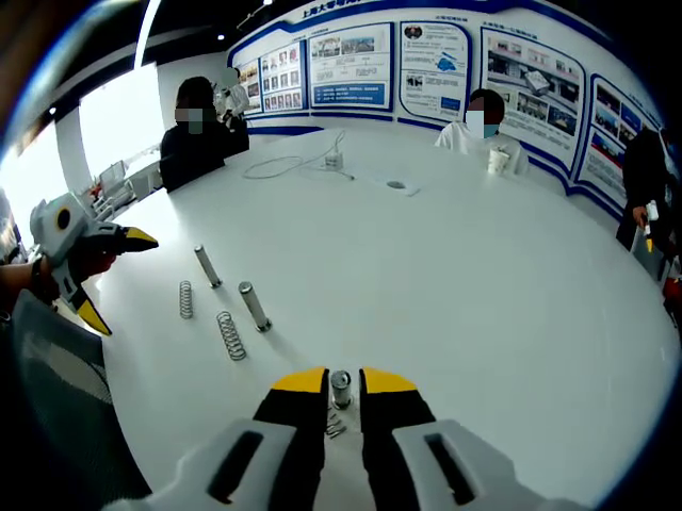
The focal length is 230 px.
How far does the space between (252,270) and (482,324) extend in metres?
0.269

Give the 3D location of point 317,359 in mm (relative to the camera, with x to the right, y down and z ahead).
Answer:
(-23, 82, 178)

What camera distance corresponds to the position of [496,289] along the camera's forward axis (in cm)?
22.9

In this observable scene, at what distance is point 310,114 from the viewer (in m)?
2.480

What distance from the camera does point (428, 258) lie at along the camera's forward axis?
0.272 meters

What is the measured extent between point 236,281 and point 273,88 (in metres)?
3.667

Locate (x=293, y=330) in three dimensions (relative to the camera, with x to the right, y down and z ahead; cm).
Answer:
(-4.7, 6.3, 19.9)

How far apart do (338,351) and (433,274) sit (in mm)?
145

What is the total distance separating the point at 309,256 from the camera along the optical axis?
27.7 centimetres

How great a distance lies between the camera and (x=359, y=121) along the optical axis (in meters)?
2.153

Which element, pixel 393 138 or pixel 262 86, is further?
pixel 262 86

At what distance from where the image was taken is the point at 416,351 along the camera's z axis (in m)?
0.180

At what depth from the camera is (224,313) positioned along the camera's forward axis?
8.27 inches

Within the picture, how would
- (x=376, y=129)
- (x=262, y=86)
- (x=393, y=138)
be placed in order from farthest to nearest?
(x=262, y=86)
(x=376, y=129)
(x=393, y=138)

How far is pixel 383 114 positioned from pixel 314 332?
7.852 feet

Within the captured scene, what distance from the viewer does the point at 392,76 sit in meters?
1.568

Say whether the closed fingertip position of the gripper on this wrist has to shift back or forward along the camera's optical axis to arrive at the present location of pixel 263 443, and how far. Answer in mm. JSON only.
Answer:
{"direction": "back", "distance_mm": 76}

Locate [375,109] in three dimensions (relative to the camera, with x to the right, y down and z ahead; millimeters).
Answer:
(324, -1613, 1932)

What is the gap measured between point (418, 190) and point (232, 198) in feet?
1.283

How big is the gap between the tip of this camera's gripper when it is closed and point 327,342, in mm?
68

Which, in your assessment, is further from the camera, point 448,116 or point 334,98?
point 334,98

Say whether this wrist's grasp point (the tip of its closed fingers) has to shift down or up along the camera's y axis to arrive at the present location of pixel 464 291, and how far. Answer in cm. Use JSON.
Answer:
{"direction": "up", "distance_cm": 3.0}

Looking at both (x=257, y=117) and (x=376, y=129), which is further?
(x=257, y=117)

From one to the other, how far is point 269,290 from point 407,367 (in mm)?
162

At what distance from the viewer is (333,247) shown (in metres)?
0.290

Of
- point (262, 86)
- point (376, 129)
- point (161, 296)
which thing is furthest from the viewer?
point (262, 86)

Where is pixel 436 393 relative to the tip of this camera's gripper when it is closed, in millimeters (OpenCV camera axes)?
(70, 44, 24)
